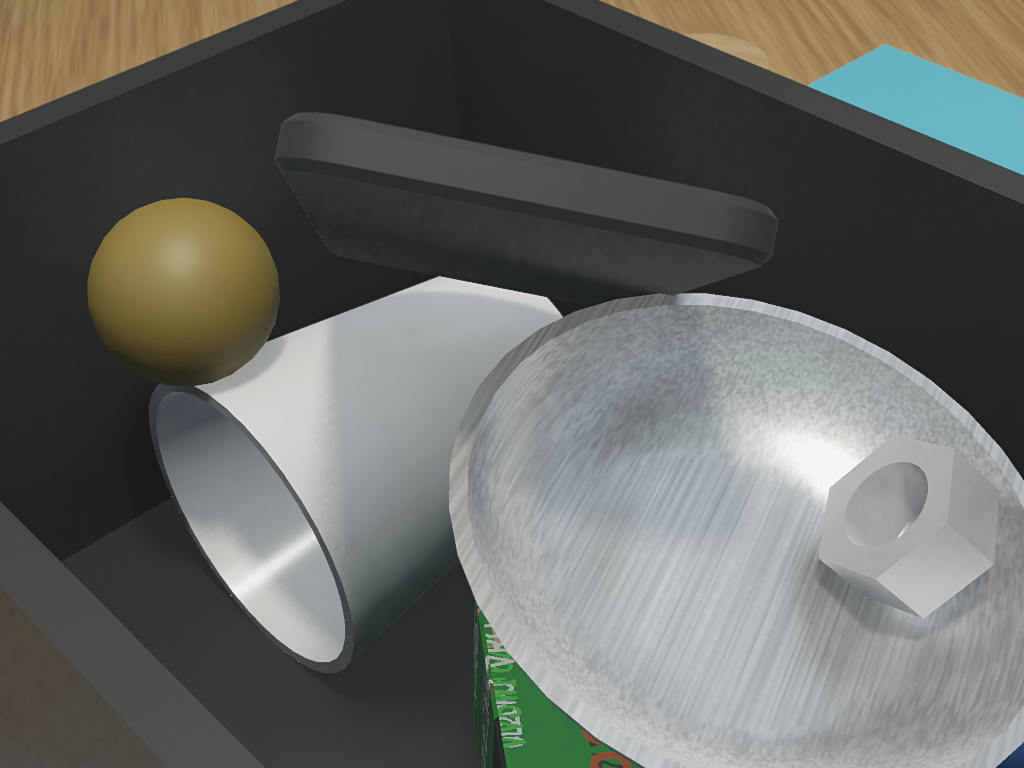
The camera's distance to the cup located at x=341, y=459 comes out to 32.0 centimetres.
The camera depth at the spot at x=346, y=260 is 41.7 centimetres.
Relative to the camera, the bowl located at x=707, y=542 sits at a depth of 26.8 centimetres.
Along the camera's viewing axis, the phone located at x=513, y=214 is 20.5 centimetres out.
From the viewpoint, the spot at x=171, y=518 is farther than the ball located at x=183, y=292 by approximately 10.1 centimetres.
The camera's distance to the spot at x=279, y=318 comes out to 40.9 centimetres.
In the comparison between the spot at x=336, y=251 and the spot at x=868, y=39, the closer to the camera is the spot at x=336, y=251.
